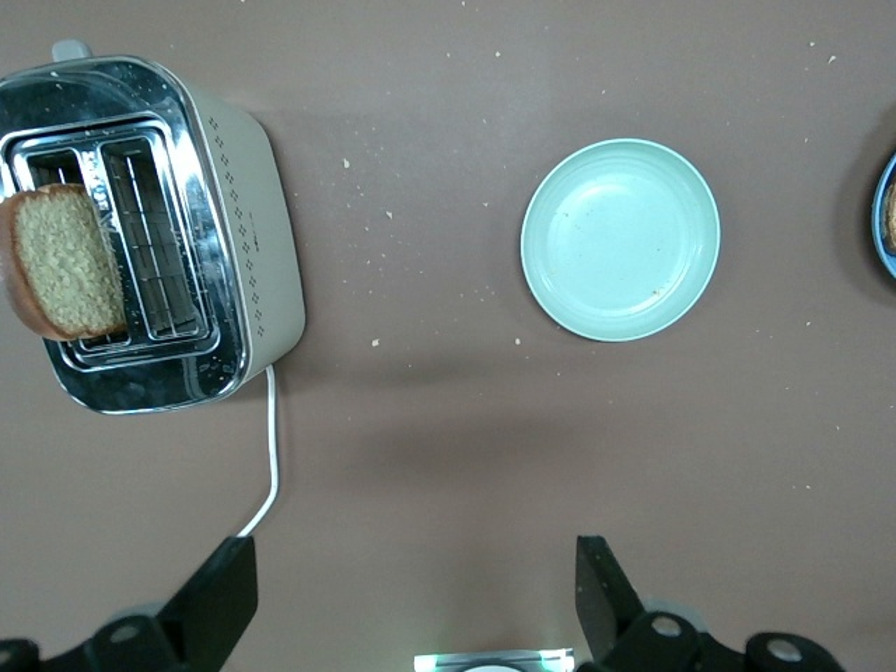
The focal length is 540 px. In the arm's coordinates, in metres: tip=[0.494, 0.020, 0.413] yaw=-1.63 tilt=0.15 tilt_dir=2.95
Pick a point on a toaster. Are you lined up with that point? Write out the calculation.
Toaster: at (175, 167)
Spot straight below the gripper: (450, 309)
Gap right in the image: about -0.181 m
Gap up in the image: about 0.134 m
Image right, in the arm's axes = (cos(yaw), sin(yaw)) = (cos(-1.63), sin(-1.63)) = (-0.059, -0.998)
Image up, in the arm's axes = (-sin(yaw), cos(yaw)) = (0.998, -0.059)
Move = gap right * image right + gap up * image up = -0.181 * (-0.059, -0.998) + 0.134 * (0.998, -0.059) = (0.144, 0.173) m
New position = tip + move = (0.494, 0.020) + (0.144, 0.173) = (0.638, 0.193) m
Distance to move = sqrt(0.144^2 + 0.173^2) = 0.225 m
Lined up (within 0.02 m)? 0.225 >= 0.02, so no
